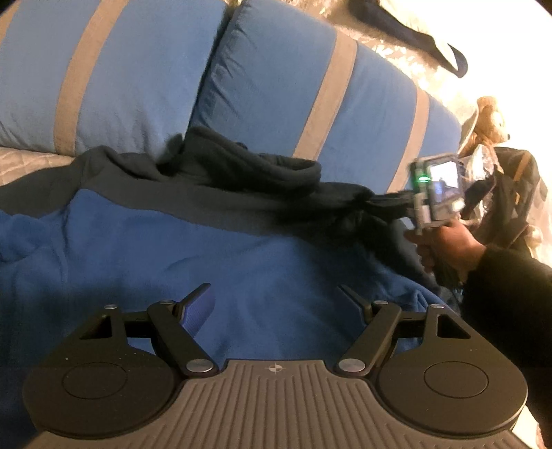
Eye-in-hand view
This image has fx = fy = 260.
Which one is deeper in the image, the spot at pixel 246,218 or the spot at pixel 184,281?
spot at pixel 246,218
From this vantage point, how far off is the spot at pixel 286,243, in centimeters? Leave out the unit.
36.1
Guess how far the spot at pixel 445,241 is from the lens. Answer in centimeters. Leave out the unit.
28.2
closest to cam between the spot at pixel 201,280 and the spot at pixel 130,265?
spot at pixel 130,265
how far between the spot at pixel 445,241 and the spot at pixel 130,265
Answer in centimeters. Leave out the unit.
36.8
